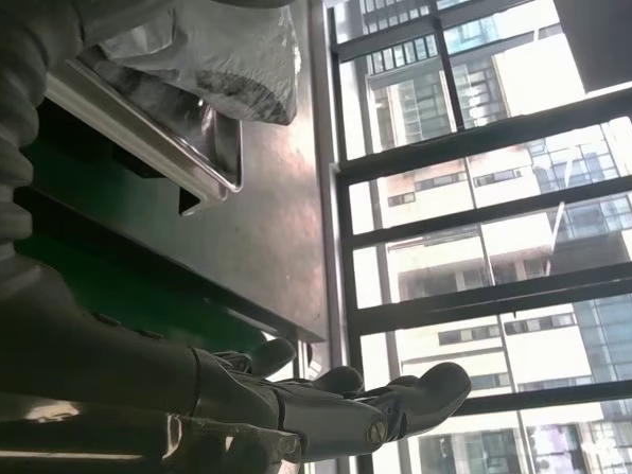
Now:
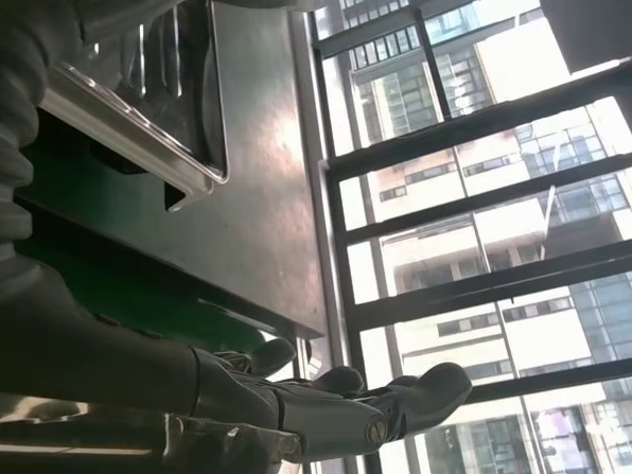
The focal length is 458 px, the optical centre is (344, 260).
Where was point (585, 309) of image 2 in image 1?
[588, 326]
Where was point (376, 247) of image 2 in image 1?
[382, 252]
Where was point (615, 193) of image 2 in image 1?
[625, 212]
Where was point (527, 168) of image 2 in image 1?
[538, 182]
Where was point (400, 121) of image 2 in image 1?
[413, 127]
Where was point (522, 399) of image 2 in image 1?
[518, 413]
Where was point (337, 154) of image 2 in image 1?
[349, 158]
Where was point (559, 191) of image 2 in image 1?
[568, 207]
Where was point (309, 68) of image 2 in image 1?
[325, 70]
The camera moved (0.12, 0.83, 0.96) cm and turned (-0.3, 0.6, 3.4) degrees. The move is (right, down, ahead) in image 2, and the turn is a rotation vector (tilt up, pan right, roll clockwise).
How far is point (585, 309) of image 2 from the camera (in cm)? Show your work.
In image 1: (588, 326)
Lens distortion: small
Corrected for the turn = (588, 326) rotated by (0.3, -0.6, -3.4) degrees = (585, 309)
Parallax in x = 585 - 585 = 0 px, too small to triangulate
Depth ≈ 251.1 cm
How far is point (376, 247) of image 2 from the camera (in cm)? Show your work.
In image 1: (382, 252)
Lens distortion: small
Corrected for the turn = (382, 252) rotated by (0.3, -0.6, -3.4) degrees = (377, 248)
Parallax in x = 377 - 376 = 1 px, too small to triangulate
Depth ≈ 313.1 cm
